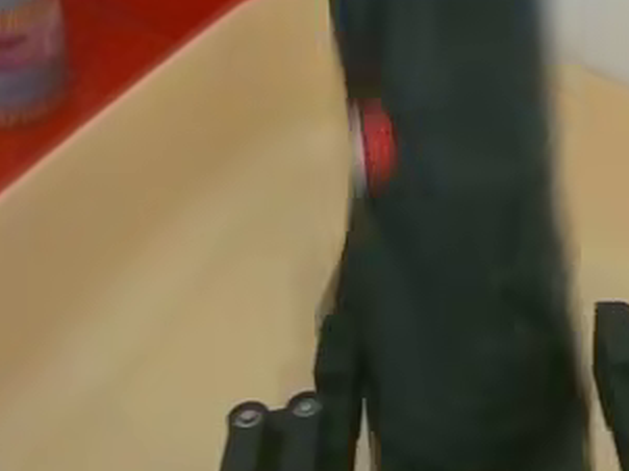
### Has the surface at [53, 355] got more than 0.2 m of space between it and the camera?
Yes

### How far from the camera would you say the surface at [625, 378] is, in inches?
It's 5.9 in away.

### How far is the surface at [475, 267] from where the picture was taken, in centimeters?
It's about 15.4 cm away.

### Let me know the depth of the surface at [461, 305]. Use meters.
Roughly 0.154 m from the viewpoint.

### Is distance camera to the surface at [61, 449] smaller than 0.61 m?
Yes

